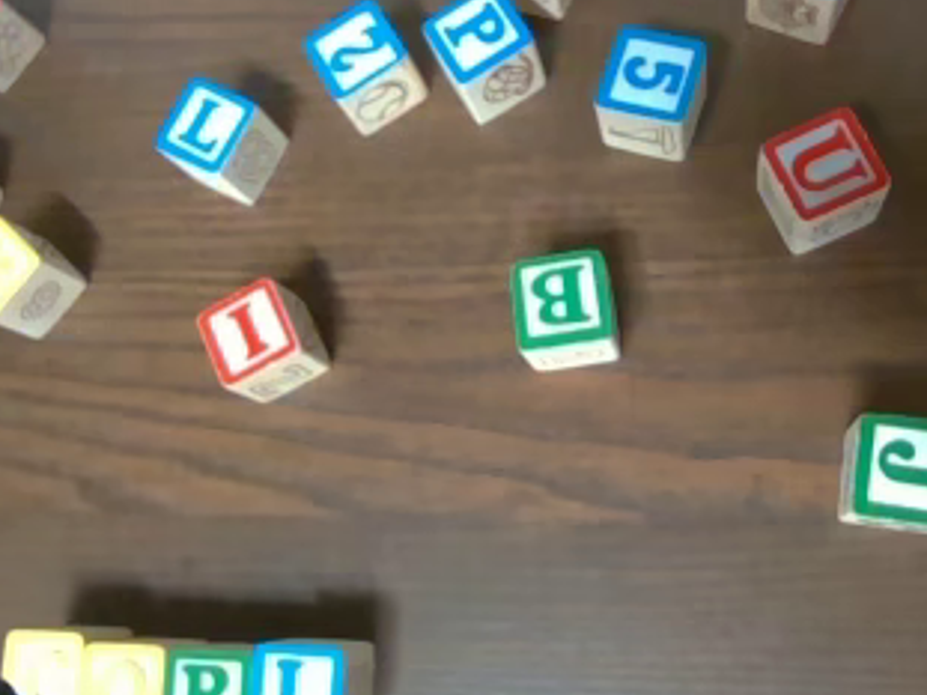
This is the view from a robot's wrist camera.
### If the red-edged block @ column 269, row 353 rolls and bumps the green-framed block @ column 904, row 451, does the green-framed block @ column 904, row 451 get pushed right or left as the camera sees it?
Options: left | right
right

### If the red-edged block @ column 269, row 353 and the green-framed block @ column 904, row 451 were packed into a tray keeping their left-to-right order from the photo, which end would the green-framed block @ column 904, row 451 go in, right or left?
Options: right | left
right

